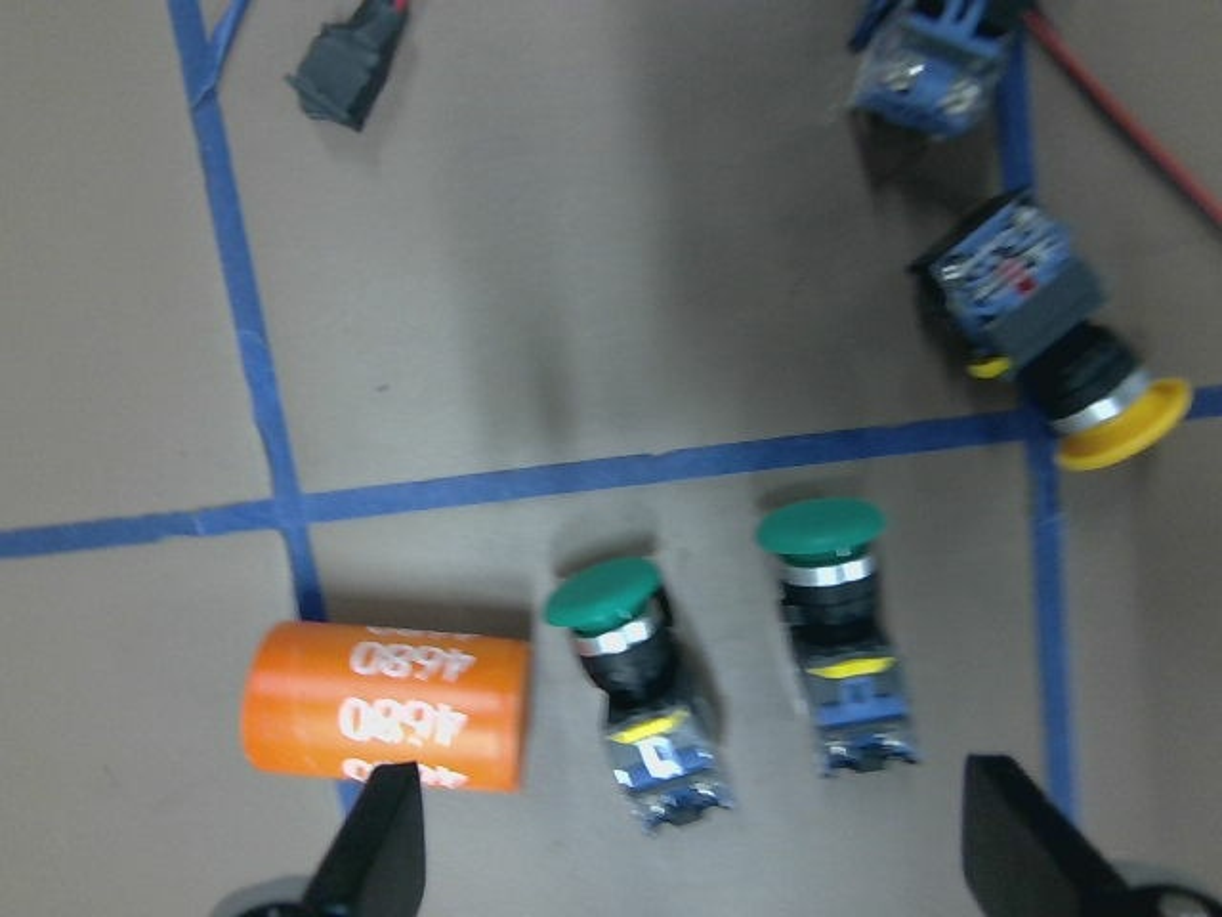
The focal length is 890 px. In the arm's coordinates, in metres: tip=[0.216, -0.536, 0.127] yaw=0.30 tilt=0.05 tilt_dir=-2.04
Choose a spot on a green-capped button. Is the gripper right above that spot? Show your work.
Green-capped button: pixel (608, 593)
Going straight down, the gripper lands at: (671, 575)
Offset right in the image ≈ -0.020 m
Offset up in the image ≈ 0.004 m
Image right, in the arm's axes = (cos(yaw), sin(yaw)) = (cos(0.30), sin(0.30)) = (0.955, 0.296)
Image up, in the arm's axes = (-sin(yaw), cos(yaw)) = (-0.296, 0.955)
Move = offset right · image right + offset up · image up = -0.020 · (0.955, 0.296) + 0.004 · (-0.296, 0.955) = (-0.020, -0.002) m
Target = tip + move = (0.216, -0.536) + (-0.020, -0.002) = (0.196, -0.538) m
Distance to move = √((-0.020)² + (-0.002)²) = 0.02010 m
Lined up (within 0.02 m)? 0.02010 ≥ 0.02, so no
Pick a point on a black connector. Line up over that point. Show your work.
Black connector: pixel (337, 81)
Going straight down, the gripper lands at: (671, 575)
Offset right in the image ≈ -0.093 m
Offset up in the image ≈ 0.152 m
Image right, in the arm's axes = (cos(yaw), sin(yaw)) = (cos(0.30), sin(0.30)) = (0.955, 0.296)
Image up, in the arm's axes = (-sin(yaw), cos(yaw)) = (-0.296, 0.955)
Move = offset right · image right + offset up · image up = -0.093 · (0.955, 0.296) + 0.152 · (-0.296, 0.955) = (-0.134, 0.118) m
Target = tip + move = (0.216, -0.536) + (-0.134, 0.118) = (0.082, -0.418) m
Distance to move = √((-0.134)² + 0.118²) = 0.179 m
Lined up before moving (within 0.02 m)? 0.179 ≥ 0.02, so no
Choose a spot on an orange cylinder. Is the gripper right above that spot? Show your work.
Orange cylinder: pixel (346, 698)
Going straight down, the gripper lands at: (671, 575)
Offset right in the image ≈ -0.096 m
Offset up in the image ≈ -0.023 m
Image right, in the arm's axes = (cos(yaw), sin(yaw)) = (cos(0.30), sin(0.30)) = (0.955, 0.296)
Image up, in the arm's axes = (-sin(yaw), cos(yaw)) = (-0.296, 0.955)
Move = offset right · image right + offset up · image up = -0.096 · (0.955, 0.296) + (-0.023) · (-0.296, 0.955) = (-0.085, -0.050) m
Target = tip + move = (0.216, -0.536) + (-0.085, -0.050) = (0.131, -0.586) m
Distance to move = √((-0.085)² + (-0.050)²) = 0.099 m
Lined up (within 0.02 m)? 0.099 ≥ 0.02, so no
